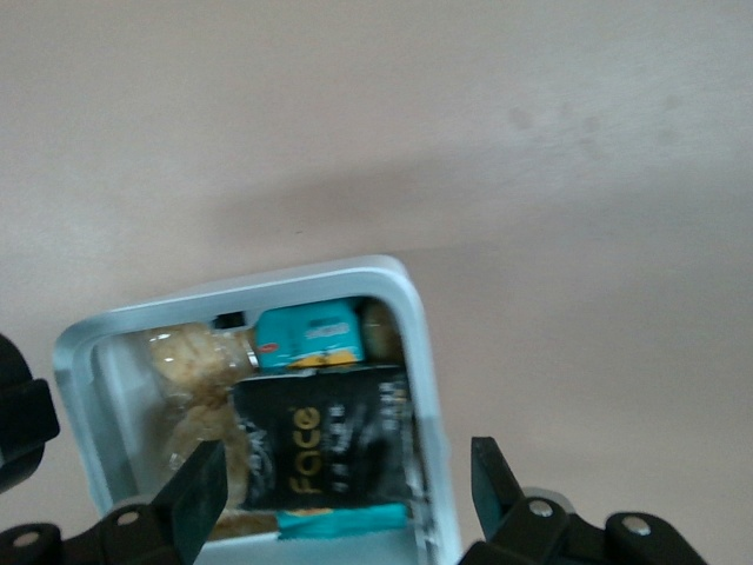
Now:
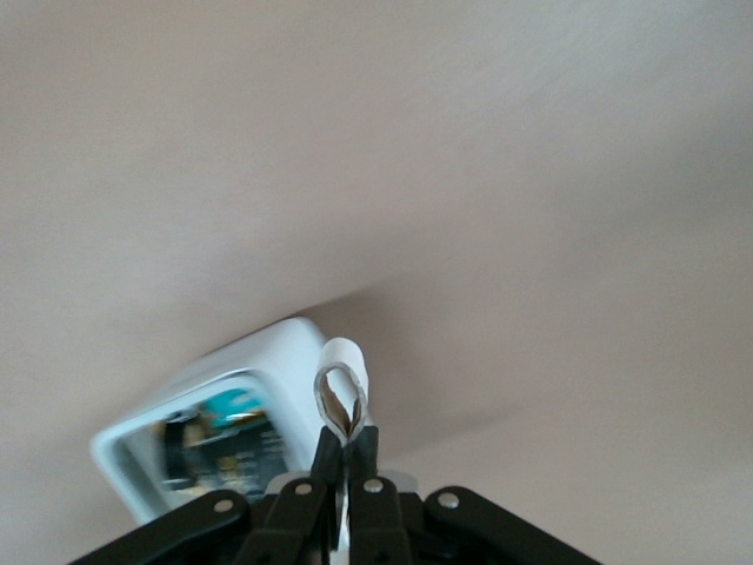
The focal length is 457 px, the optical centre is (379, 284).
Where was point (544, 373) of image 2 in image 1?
[668, 418]
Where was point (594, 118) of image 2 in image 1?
out of view
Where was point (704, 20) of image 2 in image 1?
out of view
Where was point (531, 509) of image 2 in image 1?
out of view
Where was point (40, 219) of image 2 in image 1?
[69, 24]
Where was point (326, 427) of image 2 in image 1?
on the gripper
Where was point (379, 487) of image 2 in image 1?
on the gripper
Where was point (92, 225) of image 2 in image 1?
[144, 56]
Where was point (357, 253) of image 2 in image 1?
[494, 200]
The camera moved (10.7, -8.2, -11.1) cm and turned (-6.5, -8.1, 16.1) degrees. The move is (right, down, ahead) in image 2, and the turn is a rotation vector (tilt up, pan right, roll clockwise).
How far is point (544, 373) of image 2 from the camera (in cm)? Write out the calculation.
In image 1: (668, 418)
Lens distortion: small
With the camera's turn undone = (668, 418) rotated by (6.5, 8.1, -16.1) degrees = (783, 274)
Shift in x = 783 - 544 = 239 px
Pixels from centre = 783 - 379 = 404 px
Depth = (focal length * move right - pixels from centre * move ahead) / shift = (457 * 10.7 - 404 * (-11.1)) / 239 = (4889.9 - (-4484.4)) / 239 = 9374.3 / 239 = 39.2 cm
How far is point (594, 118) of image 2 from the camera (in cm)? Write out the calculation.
In image 1: out of view, so can't triangulate
Estimated depth ≈ 32.5 cm
